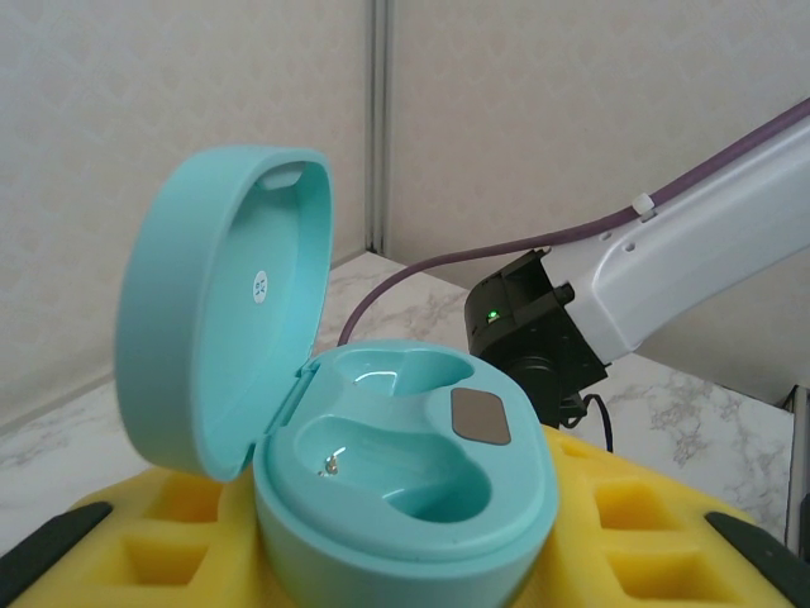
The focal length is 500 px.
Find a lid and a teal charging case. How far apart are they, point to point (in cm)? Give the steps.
Lid: pixel (223, 294), depth: about 6.7 cm
Teal charging case: pixel (398, 455), depth: about 6.7 cm
Difference across the image: about 3.2 cm
Depth difference = 6.7 - 6.7 = 0.0 cm
Total distance = sqrt(difference across the image^2 + depth difference^2) = sqrt(3.2^2 + 0.0^2) = 3.2 cm
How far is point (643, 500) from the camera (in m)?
0.06
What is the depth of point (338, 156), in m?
0.86
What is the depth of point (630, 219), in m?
0.25
